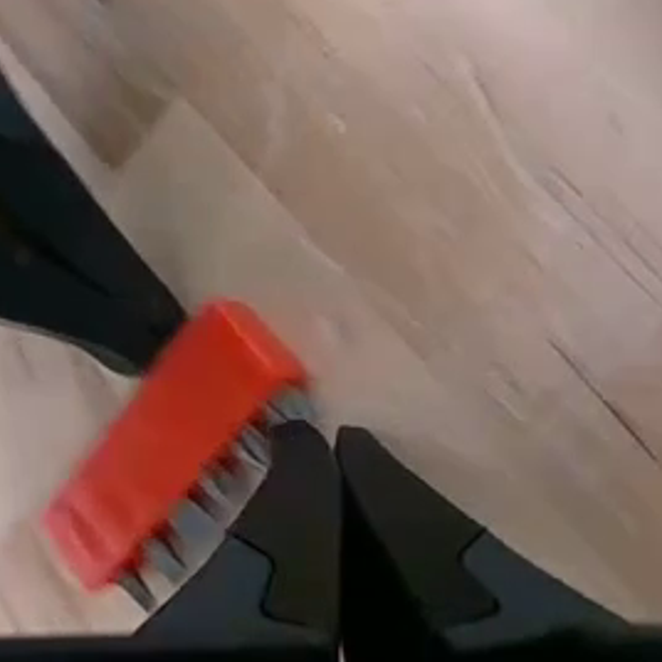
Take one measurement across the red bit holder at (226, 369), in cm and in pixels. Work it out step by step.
Physical span ≈ 1.6 cm
Edges: (126, 410), (201, 479)
Span in the image = √((201 - 126)² + (479 - 410)²) = 102 px
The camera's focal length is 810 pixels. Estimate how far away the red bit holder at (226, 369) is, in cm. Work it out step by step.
Depth = focal length × physical span / span in the image = 810 × 1.6 / 102 = 12.7 cm
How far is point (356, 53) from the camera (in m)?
0.118
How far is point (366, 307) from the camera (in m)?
0.115
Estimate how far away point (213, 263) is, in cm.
12.9
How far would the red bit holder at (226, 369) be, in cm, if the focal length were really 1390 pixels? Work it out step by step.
Depth = focal length × physical span / span in the image = 1390 × 1.6 / 102 = 21.8 cm
